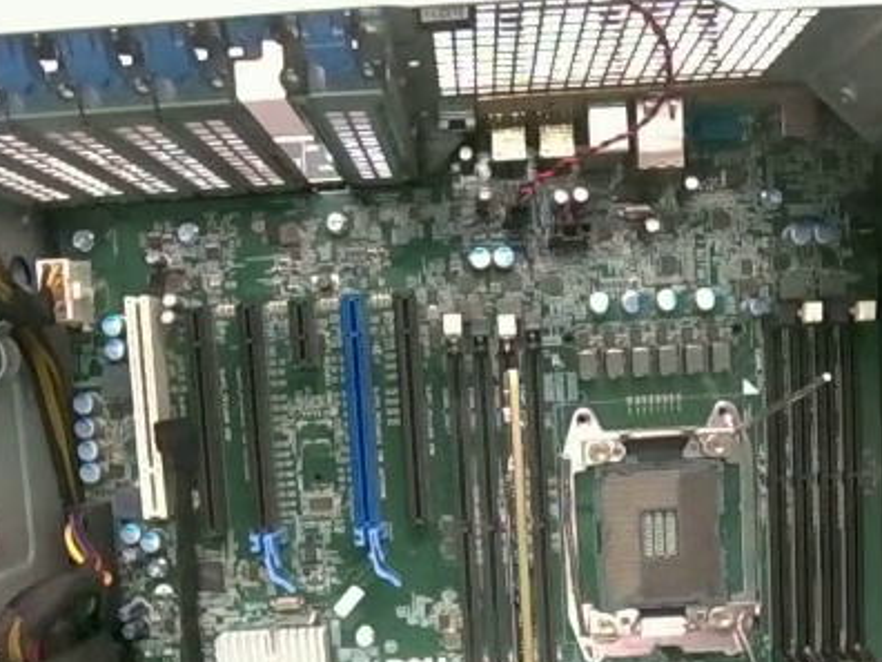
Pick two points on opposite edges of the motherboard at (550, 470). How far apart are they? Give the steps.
Physical size: about 31.6 cm
Edges: (94, 497), (879, 452)
Apparent size = sqrt((879 - 94)^2 + (497 - 452)^2) = 786 px
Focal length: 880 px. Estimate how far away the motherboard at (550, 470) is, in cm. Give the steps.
Distance from the camera = focal length * physical size / apparent size = 880 * 31.6 / 786 = 35.4 cm
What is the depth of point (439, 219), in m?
0.345
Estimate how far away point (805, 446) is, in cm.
35.0
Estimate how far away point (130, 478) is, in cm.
35.3
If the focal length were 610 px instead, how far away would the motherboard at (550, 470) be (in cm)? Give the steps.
Distance from the camera = focal length * physical size / apparent size = 610 * 31.6 / 786 = 24.5 cm
